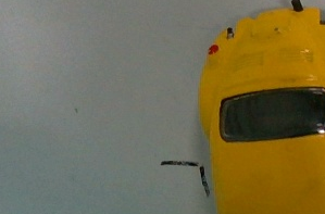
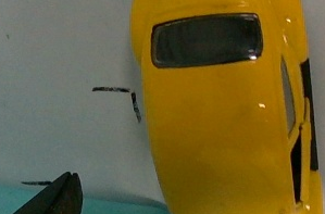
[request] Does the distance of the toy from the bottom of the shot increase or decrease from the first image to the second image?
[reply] Increase.
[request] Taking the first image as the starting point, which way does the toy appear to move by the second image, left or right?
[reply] Left.
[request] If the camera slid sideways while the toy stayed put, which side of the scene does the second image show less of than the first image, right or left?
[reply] Left.
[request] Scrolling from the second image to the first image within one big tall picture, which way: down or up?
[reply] Up.
